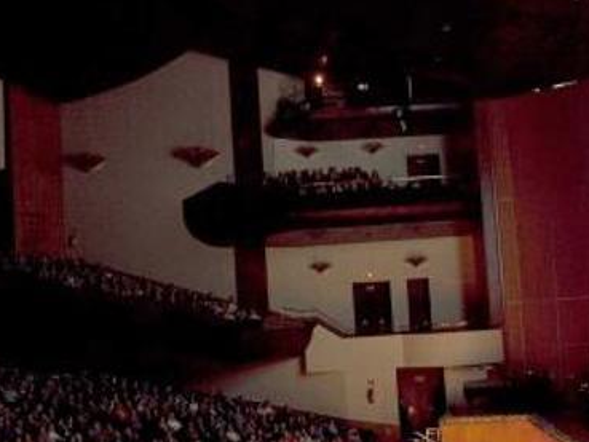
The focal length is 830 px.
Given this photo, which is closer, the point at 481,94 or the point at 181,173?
the point at 481,94

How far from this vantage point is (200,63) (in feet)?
64.8

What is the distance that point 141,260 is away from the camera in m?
19.2

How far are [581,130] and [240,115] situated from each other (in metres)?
7.75

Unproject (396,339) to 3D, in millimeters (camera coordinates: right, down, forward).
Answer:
(2090, 2439, 17041)

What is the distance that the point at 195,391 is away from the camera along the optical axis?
53.9 ft

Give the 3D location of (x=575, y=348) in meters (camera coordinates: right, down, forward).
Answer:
(4.99, 2.29, 14.92)

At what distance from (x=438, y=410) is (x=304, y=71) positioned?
8218 mm

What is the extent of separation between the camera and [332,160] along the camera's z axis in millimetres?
19280

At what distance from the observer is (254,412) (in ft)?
46.0

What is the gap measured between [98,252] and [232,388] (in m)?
4.91

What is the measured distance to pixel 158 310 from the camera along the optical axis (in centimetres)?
1556

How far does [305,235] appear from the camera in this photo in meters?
18.8

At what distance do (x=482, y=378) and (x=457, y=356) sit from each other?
0.66 meters

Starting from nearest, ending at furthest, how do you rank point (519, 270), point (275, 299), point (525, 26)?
point (525, 26)
point (519, 270)
point (275, 299)

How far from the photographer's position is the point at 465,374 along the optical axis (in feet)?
55.3

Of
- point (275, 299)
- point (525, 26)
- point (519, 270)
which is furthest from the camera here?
point (275, 299)

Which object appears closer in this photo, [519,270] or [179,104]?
[519,270]

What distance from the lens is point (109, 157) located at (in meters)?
19.6

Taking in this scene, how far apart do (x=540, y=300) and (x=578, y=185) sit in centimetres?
216

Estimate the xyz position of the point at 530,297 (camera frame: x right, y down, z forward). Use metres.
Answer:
(4.33, 1.43, 15.44)

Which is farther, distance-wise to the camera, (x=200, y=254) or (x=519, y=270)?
(x=200, y=254)

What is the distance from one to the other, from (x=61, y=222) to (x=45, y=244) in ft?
3.34
